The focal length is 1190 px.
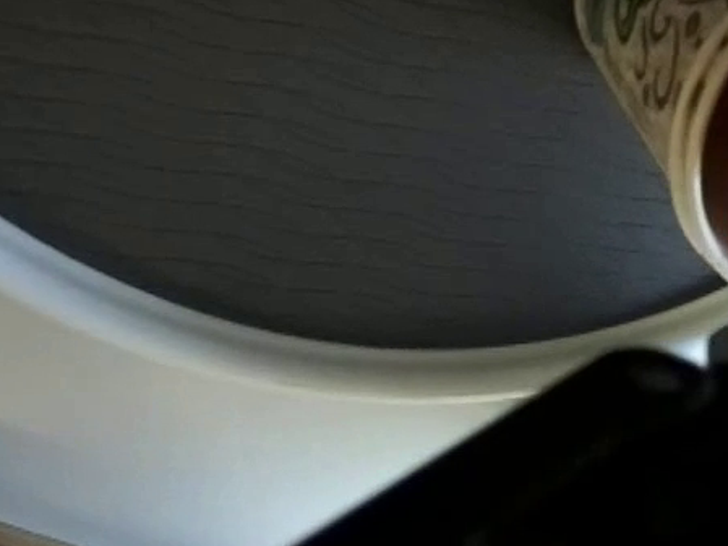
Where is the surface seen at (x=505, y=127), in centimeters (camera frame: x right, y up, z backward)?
(4.4, 4.5, -36.9)

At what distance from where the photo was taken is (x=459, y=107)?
1.196ft

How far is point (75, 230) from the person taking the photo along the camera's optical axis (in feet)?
1.22

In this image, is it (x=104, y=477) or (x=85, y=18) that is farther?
(x=104, y=477)

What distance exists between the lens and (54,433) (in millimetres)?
429

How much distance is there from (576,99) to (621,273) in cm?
6.6

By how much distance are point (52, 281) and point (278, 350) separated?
0.07 meters

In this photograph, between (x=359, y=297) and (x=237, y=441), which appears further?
(x=237, y=441)

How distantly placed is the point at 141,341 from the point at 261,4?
0.347 feet

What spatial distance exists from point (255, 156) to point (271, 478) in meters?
0.14

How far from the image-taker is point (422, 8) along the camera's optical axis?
1.146 ft

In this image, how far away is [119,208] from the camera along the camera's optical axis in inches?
14.53

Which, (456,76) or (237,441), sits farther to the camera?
(237,441)

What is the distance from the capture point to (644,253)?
1.293ft

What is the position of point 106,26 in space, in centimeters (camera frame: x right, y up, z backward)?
(-6.8, 6.8, -34.4)

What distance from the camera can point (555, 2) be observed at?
1.156ft

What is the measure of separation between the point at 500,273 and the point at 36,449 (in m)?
0.16

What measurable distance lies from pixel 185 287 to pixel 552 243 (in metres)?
0.11

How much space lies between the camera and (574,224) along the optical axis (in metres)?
0.39

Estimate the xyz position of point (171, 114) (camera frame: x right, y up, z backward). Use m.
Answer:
(-0.053, 0.046, -0.357)

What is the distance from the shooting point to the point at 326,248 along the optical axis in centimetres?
38.2

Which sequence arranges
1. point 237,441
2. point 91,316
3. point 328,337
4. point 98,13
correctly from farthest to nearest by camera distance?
point 237,441 → point 328,337 → point 91,316 → point 98,13

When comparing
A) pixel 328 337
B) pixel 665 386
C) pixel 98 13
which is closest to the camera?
pixel 665 386
